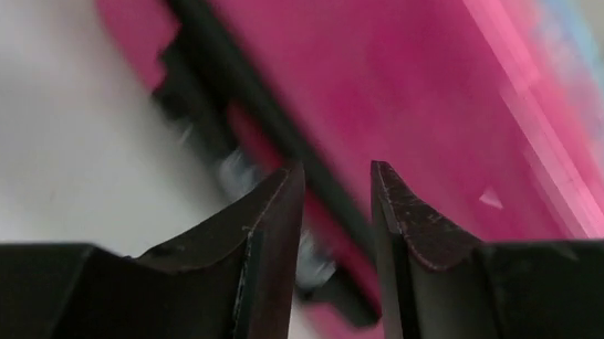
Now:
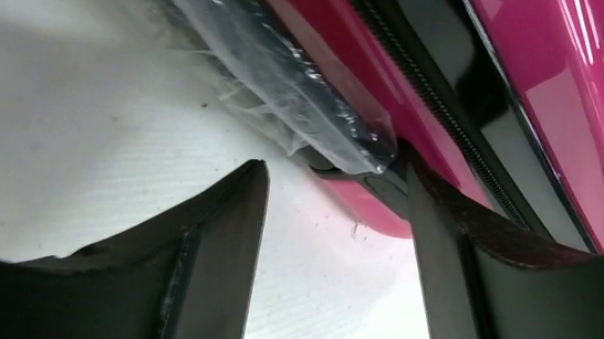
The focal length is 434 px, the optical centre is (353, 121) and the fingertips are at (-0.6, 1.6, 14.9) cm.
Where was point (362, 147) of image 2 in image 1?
[319, 264]
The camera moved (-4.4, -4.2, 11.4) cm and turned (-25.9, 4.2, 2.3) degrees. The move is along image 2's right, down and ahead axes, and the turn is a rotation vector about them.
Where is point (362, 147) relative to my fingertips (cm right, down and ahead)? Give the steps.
Match in image 1: (319, 264)
Lens distortion: small
With the camera's turn undone = (319, 264) rotated by (25.9, -4.2, -2.3) degrees = (290, 65)
Shift in y = 65 - 147 = -82 px
Pixels from centre = 65 - 121 = -56 px
Depth = (focal length * move down - pixels from centre * move ahead) / shift = (434 * (-4.2) - (-56) * 11.4) / (-82) = (-1822.8 - (-638.4)) / (-82) = -1184.4 / (-82) = 14.4 cm
Right of the camera = (x - centre x) * depth / focal length = (362 - 353) * 14.4 / 434 = 0.3 cm
Down from the camera = (y - centre y) * depth / focal length = (147 - 121) * 14.4 / 434 = 0.9 cm
Offset = (right, down, depth) - fingertips = (0.3, 0.9, 14.4) - (-0.6, 1.6, 14.9) = (0.9, -0.7, -0.5) cm
Between the fingers? yes
